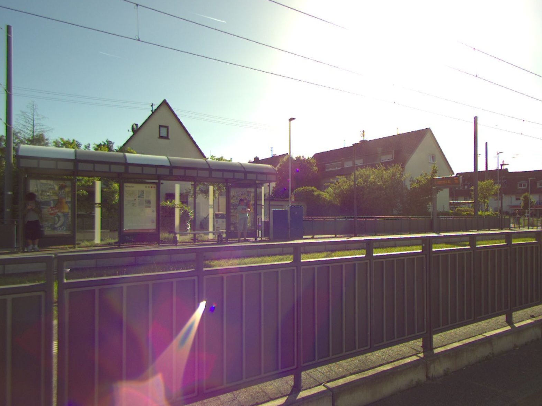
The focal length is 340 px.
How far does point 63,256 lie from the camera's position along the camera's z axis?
8.95m

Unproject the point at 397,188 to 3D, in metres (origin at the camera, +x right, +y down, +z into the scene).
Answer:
(13.43, -1.51, 36.15)

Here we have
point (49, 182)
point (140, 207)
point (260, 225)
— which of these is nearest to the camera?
point (49, 182)

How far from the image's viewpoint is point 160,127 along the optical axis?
27337 millimetres

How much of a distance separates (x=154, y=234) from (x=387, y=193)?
24.9 metres

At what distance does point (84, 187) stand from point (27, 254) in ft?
46.1

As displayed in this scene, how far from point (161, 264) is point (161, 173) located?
512cm

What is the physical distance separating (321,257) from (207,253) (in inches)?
144

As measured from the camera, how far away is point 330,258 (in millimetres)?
9899

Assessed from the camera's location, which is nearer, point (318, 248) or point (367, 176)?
point (318, 248)

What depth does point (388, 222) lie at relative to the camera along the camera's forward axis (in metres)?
19.3

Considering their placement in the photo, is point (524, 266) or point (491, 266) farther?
point (524, 266)

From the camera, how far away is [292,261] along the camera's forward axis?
29.2 feet

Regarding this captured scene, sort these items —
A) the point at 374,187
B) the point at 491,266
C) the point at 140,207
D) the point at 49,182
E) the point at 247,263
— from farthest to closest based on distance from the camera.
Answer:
the point at 374,187 > the point at 140,207 > the point at 49,182 > the point at 247,263 > the point at 491,266

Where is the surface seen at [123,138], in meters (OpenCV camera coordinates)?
(-10.99, -4.63, 25.49)

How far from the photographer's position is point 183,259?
9.27 metres

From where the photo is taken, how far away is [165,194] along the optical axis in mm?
27255

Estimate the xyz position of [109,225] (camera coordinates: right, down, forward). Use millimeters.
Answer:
(-9716, 1298, 20479)

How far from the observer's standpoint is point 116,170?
1210cm

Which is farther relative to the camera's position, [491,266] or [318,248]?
[318,248]

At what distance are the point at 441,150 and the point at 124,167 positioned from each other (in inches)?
1795

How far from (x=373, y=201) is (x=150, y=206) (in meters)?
24.0

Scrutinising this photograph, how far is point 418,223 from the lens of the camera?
68.1 feet
